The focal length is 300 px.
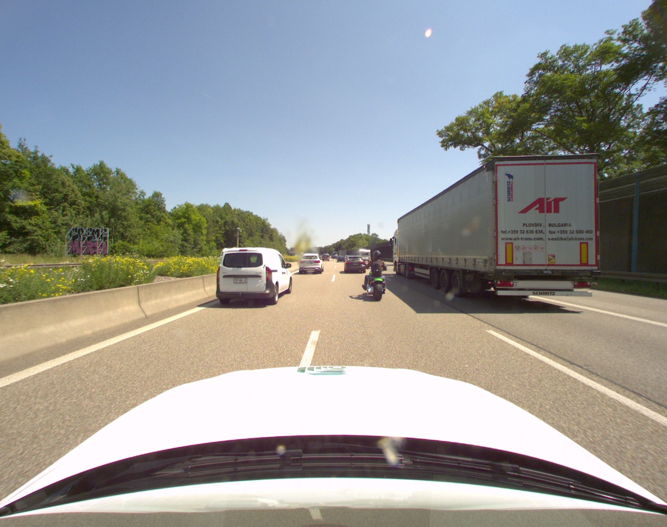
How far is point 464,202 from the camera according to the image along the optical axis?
10.0 meters

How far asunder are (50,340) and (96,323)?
38.5 inches

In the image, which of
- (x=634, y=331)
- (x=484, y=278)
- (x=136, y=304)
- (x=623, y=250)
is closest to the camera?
(x=634, y=331)

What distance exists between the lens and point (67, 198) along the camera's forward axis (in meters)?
40.8

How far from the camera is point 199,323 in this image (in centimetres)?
688

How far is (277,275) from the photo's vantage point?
966 centimetres

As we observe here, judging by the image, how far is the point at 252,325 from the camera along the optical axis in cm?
653

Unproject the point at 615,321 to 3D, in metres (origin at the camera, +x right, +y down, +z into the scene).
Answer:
(6.23, 1.26, 7.07)

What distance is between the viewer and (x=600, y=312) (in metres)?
8.02

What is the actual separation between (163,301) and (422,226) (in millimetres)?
11956

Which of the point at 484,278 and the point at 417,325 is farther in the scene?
the point at 484,278

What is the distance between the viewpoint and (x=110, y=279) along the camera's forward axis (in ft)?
24.2

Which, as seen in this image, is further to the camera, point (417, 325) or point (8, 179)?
point (8, 179)

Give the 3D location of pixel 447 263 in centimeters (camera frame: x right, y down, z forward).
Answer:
(431, -3, 1172)

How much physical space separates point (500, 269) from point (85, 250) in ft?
127

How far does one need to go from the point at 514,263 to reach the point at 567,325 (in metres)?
1.76

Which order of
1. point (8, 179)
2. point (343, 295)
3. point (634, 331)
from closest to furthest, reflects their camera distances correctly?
point (634, 331) → point (343, 295) → point (8, 179)

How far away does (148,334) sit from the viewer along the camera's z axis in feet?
18.9

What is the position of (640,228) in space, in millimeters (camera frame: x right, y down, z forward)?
(13068, -1487, 13543)

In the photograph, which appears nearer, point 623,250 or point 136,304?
point 136,304

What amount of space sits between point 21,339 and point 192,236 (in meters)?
67.3

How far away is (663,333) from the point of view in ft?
19.7

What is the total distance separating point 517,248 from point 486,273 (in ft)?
3.95
